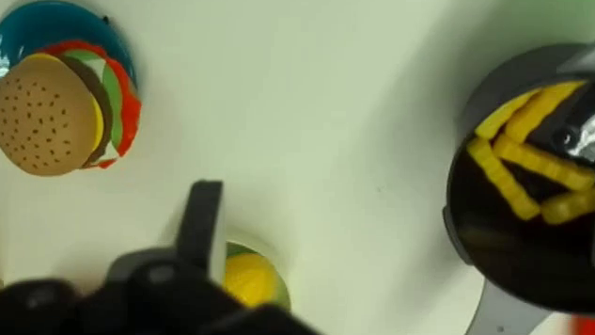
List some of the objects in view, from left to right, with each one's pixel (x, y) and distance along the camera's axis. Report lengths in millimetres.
1. yellow toy french fry: [491, 126]; 360 mm
2. yellow toy french fry: [525, 208]; 374 mm
3. yellow toy french fry: [538, 108]; 354 mm

